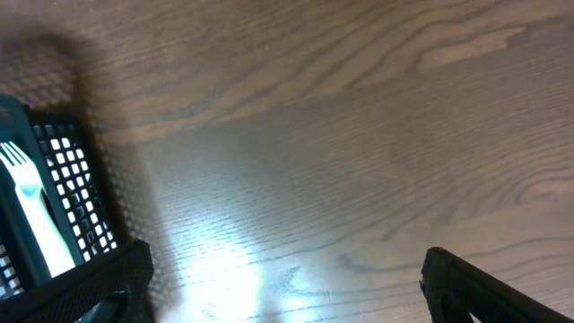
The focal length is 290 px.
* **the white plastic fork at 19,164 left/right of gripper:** Left.
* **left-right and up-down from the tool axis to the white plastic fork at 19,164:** 25.7 cm left; 4.8 cm down.
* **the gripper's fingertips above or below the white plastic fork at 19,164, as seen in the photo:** Below.
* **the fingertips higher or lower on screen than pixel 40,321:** Higher.
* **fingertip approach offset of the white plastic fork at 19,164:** 17.8 cm.
